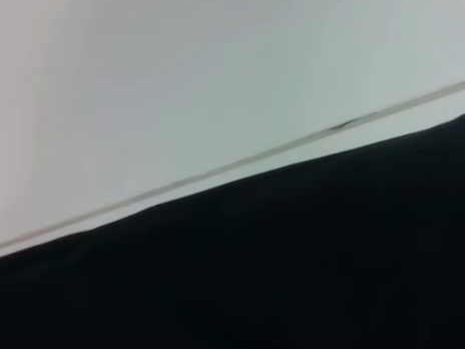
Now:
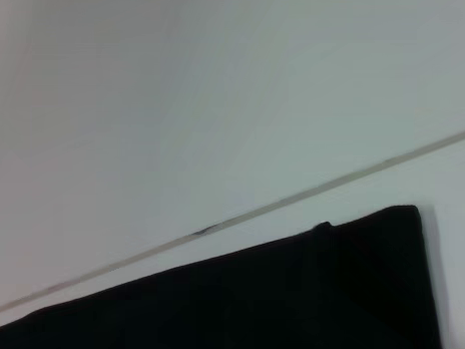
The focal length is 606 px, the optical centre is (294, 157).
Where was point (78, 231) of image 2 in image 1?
[202, 127]
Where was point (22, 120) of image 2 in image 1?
[132, 23]
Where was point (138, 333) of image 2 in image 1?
[278, 225]
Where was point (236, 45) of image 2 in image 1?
out of view
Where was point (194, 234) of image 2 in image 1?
[332, 129]
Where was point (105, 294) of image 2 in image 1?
[238, 187]
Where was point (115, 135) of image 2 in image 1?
[233, 34]
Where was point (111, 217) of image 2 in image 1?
[236, 113]
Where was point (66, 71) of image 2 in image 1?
out of view
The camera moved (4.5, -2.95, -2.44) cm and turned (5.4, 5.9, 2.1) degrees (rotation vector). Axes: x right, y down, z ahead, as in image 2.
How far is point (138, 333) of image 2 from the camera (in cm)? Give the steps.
In image 1: (278, 225)
Lens distortion: small
Without the rotation = (278, 225) rotated by (-5.4, -5.9, -2.1) degrees = (218, 286)
Shift in x = 218 - 138 = 80 px
Pixels from centre = 218 - 294 = -76 px
Depth = (focal length × move right - pixels from centre × move ahead) / shift = (606 × 4.5 - (-76) × (-2.44)) / 80 = (2727 - 185.44) / 80 = 2541.56 / 80 = 31.8 cm
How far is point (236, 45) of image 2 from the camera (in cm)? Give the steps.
In image 1: out of view, so can't triangulate
Estimated depth ≈ 47.7 cm
